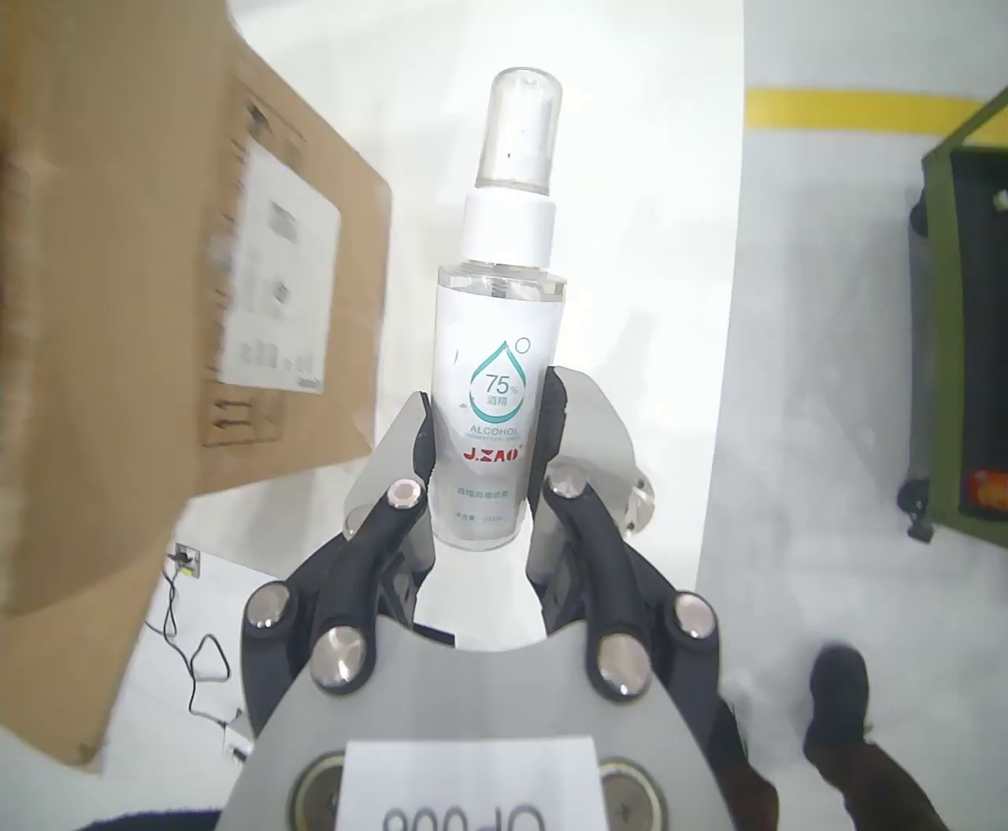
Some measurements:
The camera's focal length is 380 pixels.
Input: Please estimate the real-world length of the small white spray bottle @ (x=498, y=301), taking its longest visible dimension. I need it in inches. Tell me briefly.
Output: Along its longest axis, the small white spray bottle @ (x=498, y=301) measures 5.6 inches.
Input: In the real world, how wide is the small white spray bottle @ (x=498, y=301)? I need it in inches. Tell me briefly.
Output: To fit around the small white spray bottle @ (x=498, y=301), the fingers should spread 1.4 inches.
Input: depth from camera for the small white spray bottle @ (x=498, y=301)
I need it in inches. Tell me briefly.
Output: The small white spray bottle @ (x=498, y=301) lies at roughly 4.0 inches from the camera.
